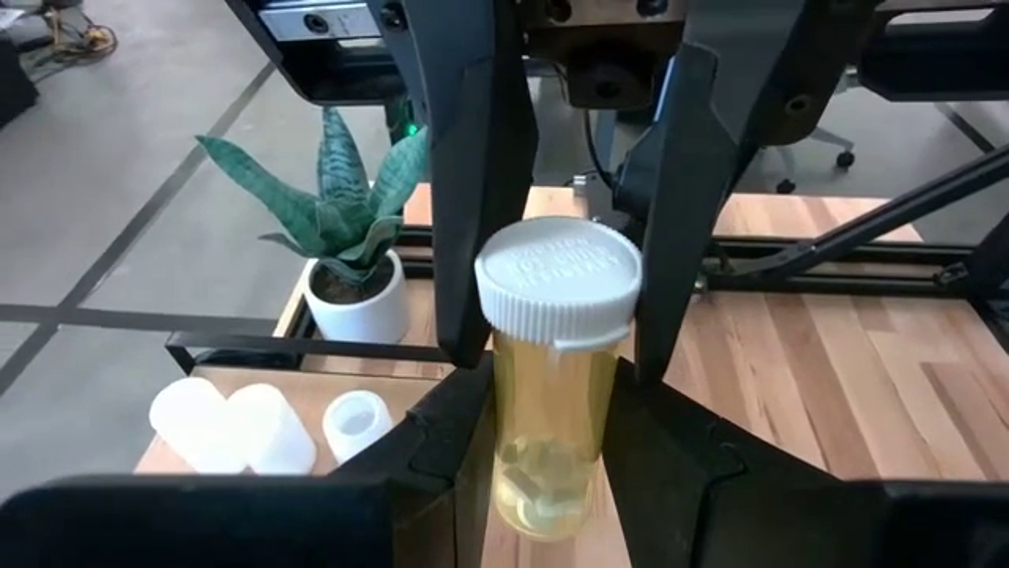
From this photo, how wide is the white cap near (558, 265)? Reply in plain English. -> Approximately 2.7 centimetres.
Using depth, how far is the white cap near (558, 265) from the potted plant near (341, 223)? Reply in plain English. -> I'd say 36.5 centimetres.
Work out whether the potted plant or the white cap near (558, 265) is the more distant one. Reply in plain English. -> The potted plant is further away.
